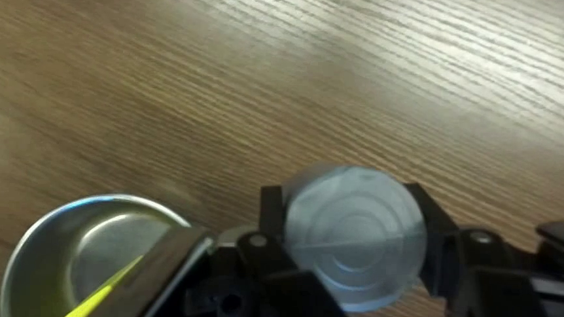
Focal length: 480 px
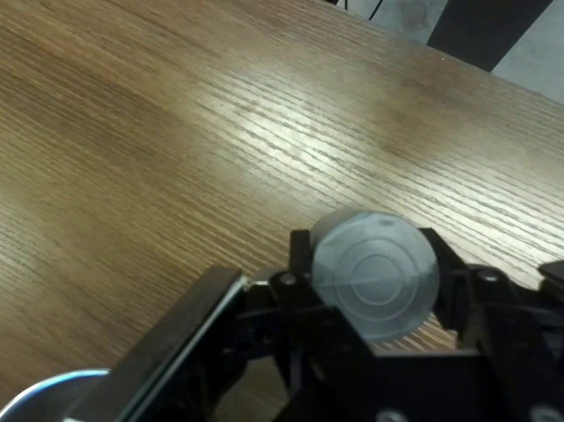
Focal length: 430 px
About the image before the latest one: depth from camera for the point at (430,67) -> Approximately 0.286m.
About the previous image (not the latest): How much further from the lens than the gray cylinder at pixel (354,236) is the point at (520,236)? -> Approximately 0.144m.
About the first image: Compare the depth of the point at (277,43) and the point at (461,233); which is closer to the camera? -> The point at (461,233).
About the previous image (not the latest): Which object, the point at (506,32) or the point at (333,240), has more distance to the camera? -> The point at (506,32).
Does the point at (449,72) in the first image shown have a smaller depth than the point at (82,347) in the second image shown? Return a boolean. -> False
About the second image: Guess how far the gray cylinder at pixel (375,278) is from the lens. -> Approximately 0.143m.
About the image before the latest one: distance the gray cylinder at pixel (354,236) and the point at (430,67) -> Approximately 0.173m.
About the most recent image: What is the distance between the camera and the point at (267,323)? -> Approximately 0.116m.
